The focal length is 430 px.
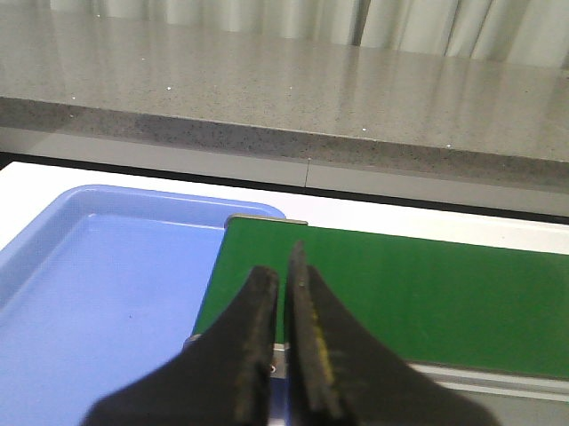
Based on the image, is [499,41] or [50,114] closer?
[50,114]

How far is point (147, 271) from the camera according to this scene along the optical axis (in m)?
0.445

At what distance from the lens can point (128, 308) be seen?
0.401 meters

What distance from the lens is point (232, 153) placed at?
59.1 centimetres

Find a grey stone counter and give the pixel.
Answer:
(310, 88)

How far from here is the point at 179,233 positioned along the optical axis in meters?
0.504

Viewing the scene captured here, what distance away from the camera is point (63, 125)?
1.927 ft

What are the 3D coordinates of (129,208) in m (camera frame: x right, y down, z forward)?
(-0.185, 0.018, 0.519)

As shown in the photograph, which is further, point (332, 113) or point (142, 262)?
point (332, 113)

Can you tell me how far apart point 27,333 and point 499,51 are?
3.716 feet

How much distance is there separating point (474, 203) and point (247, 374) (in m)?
0.602

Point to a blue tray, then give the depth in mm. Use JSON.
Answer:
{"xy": [107, 294], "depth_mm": 414}

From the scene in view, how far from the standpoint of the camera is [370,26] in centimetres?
106.0

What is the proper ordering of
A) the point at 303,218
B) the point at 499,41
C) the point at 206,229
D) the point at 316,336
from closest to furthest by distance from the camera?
the point at 316,336 → the point at 206,229 → the point at 303,218 → the point at 499,41

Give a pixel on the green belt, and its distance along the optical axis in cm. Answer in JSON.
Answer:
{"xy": [427, 294], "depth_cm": 35.7}

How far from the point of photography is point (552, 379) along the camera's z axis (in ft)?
0.972

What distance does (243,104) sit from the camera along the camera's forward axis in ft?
2.086

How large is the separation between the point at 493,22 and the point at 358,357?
45.66 inches

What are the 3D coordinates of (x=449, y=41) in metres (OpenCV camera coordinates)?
(0.400, -0.371, 1.072)

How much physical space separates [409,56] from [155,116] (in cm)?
69.7
